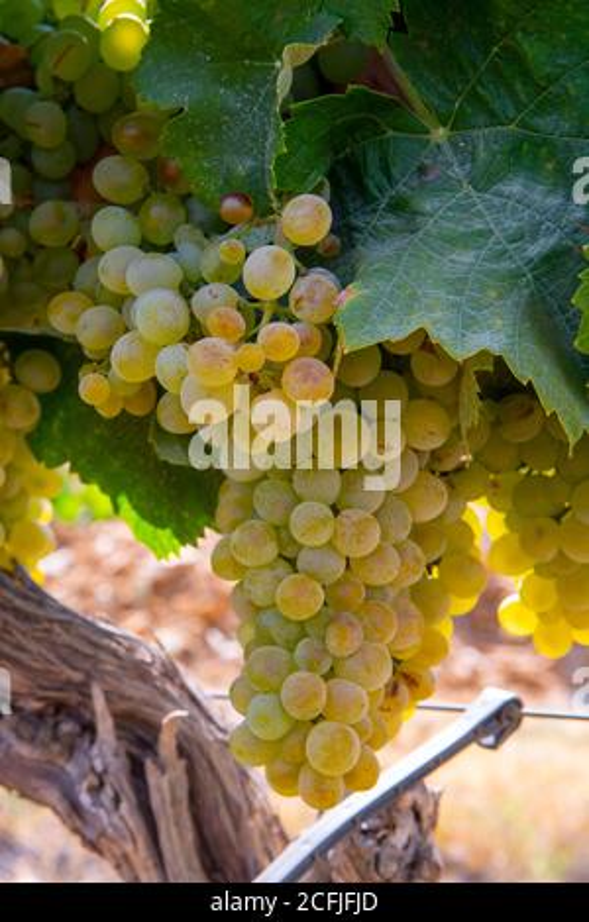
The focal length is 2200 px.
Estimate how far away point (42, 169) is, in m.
0.72
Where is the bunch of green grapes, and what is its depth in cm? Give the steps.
Pixel: (350, 581)
Endpoints: (291, 793), (421, 334)
Size in pixels = √((421 − 291)² + (793 − 334)²) = 477 px
True size ≈ 14.3 cm
Depth = focal length × true size ÷ size in pixels = 2200 × 14.3 ÷ 477 = 66.0 cm
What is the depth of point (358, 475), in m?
0.66
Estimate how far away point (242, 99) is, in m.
0.65
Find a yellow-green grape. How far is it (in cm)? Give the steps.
Pixel: (366, 665)
Endpoints: (334, 671), (391, 662)
Size in pixels = √((391 − 334)² + (671 − 662)²) = 58 px
True size ≈ 1.7 cm
Depth = focal length × true size ÷ size in pixels = 2200 × 1.7 ÷ 58 = 64.5 cm
